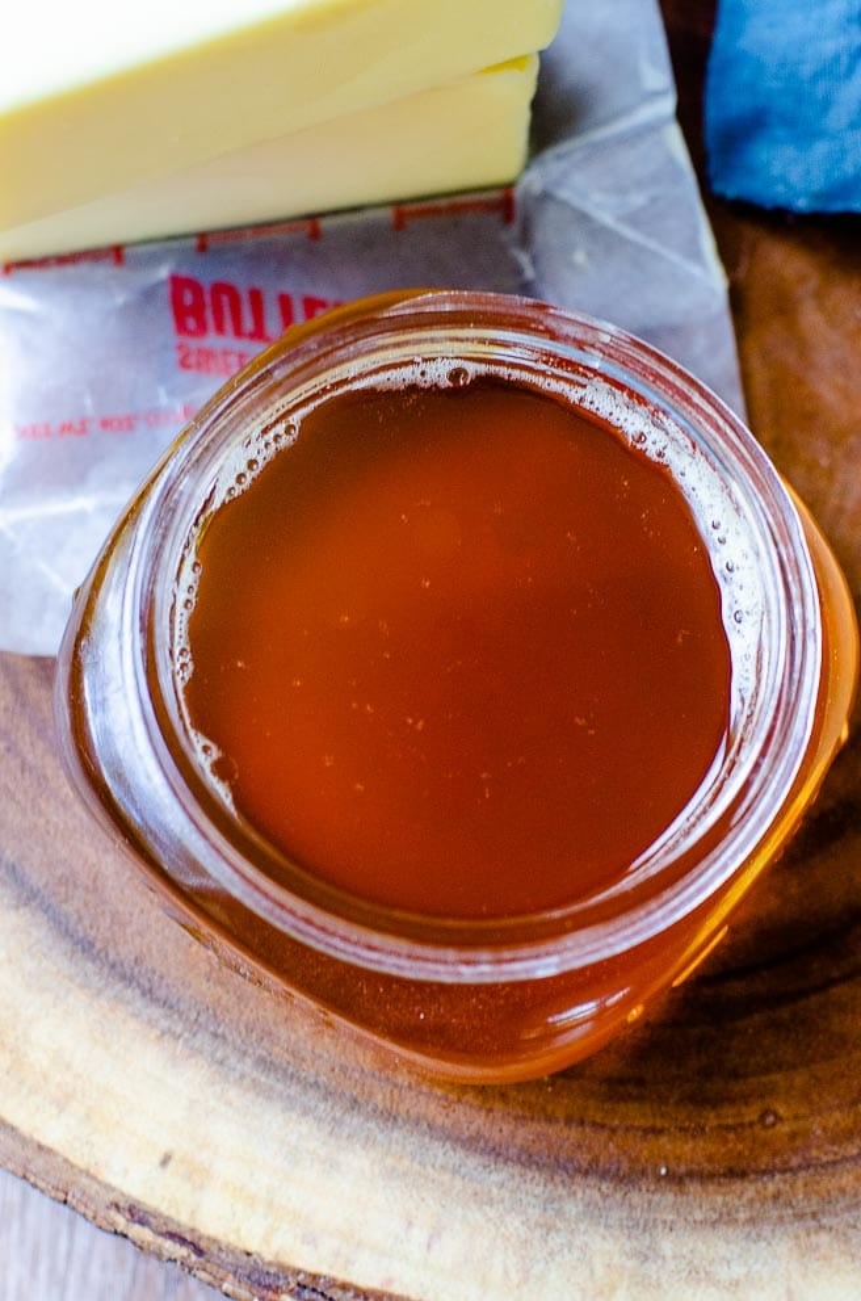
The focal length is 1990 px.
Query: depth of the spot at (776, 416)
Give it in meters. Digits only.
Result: 0.223
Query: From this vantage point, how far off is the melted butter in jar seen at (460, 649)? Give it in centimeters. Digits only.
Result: 20.4
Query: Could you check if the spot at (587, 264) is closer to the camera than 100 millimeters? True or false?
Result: false
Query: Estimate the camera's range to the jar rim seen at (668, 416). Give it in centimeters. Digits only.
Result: 21.1
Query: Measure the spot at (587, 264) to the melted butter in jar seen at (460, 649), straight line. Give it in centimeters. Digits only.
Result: 5.2
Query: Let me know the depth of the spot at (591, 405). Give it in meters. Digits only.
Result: 0.212
